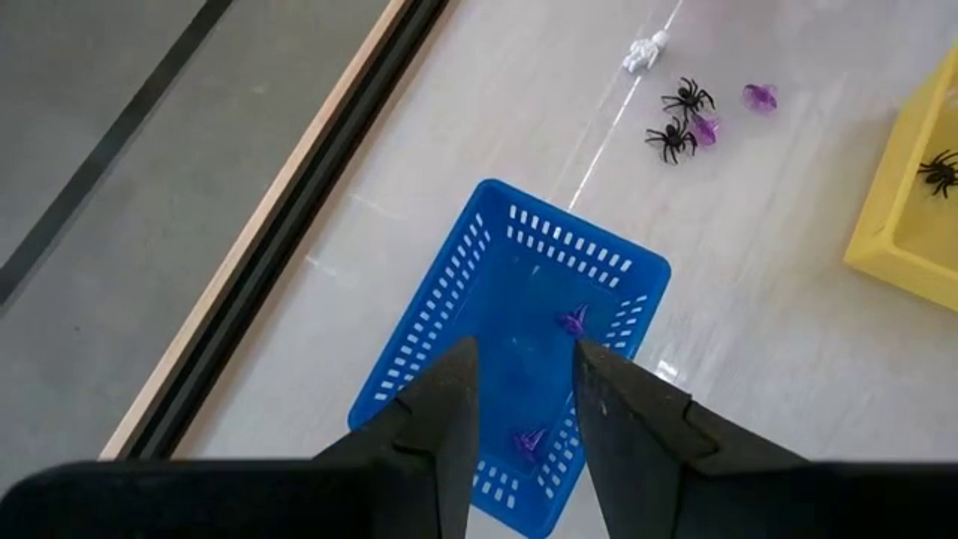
The side-to-side move that centers the gripper on the black spider at pixel (677,135) is 12.0 cm right.
From the end effector fingertips to the small purple trinket at pixel (759,99) it is 31.6 cm.
Measured left/right from the fingertips, the yellow basket at pixel (913,223) sits 25.8 cm right.
